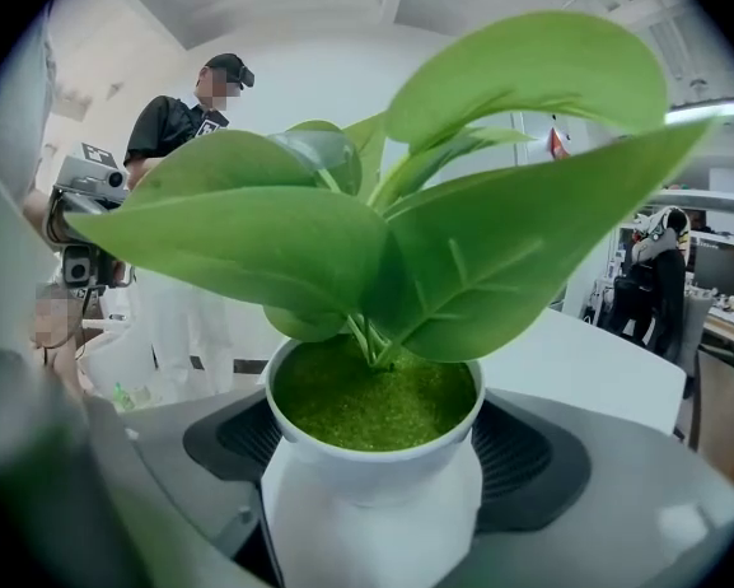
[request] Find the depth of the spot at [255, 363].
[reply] 46.2 inches
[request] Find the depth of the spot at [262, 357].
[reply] 47.3 inches
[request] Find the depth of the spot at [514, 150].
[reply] 20.1 inches
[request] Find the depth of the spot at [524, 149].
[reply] 18.7 inches
